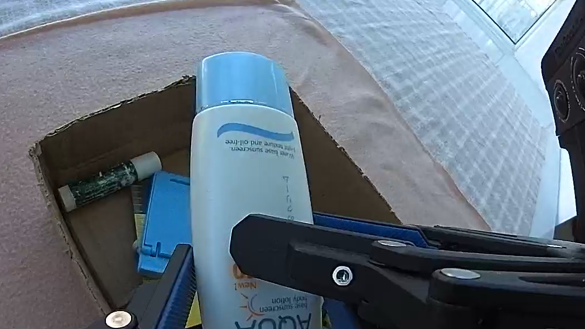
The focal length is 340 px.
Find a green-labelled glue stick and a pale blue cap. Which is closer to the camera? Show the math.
Green-labelled glue stick: at (77, 194), depth ~ 18.3 cm
Pale blue cap: at (228, 78), depth ~ 12.9 cm
Depths: 12.9 < 18.3
Closer: pale blue cap
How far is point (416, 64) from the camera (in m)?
0.510
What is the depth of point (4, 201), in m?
0.178
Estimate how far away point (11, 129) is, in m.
0.204
